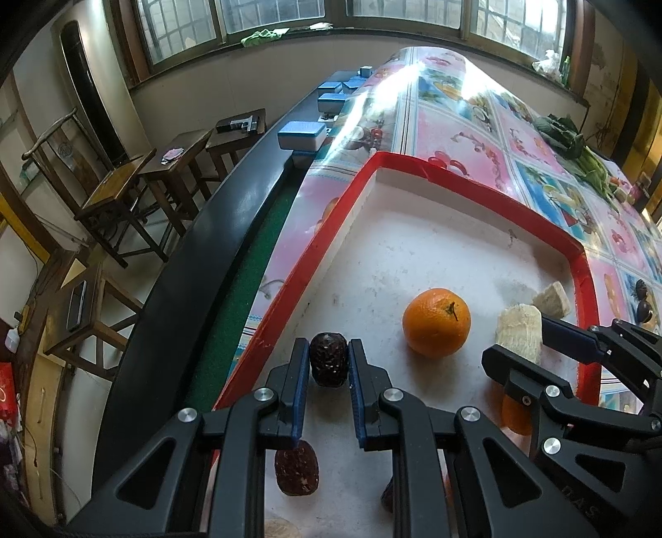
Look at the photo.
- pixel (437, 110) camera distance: 23.6 centimetres
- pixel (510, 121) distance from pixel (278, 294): 45.5 centimetres
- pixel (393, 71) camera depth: 27.4 centimetres
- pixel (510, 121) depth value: 28.1 centimetres
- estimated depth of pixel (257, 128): 89.4 centimetres
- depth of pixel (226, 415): 7.0 centimetres
